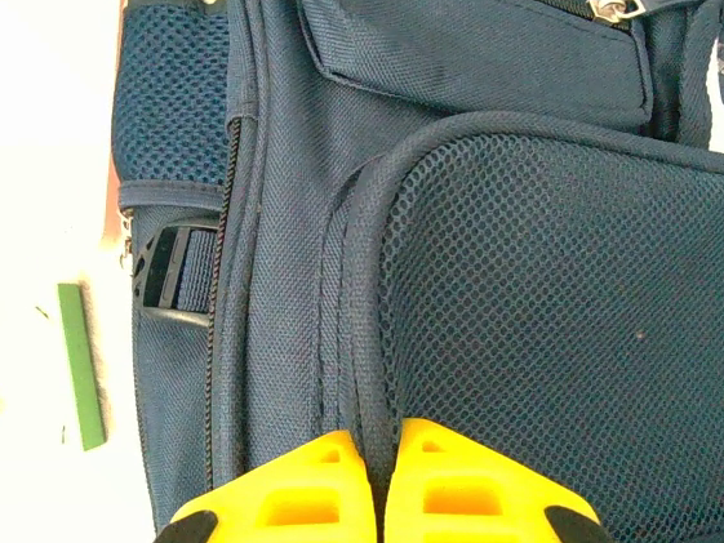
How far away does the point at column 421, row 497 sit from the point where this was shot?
69 mm
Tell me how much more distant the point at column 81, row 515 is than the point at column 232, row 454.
160 mm
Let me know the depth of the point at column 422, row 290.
108 mm
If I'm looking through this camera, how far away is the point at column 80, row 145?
262 mm
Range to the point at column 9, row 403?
270 mm
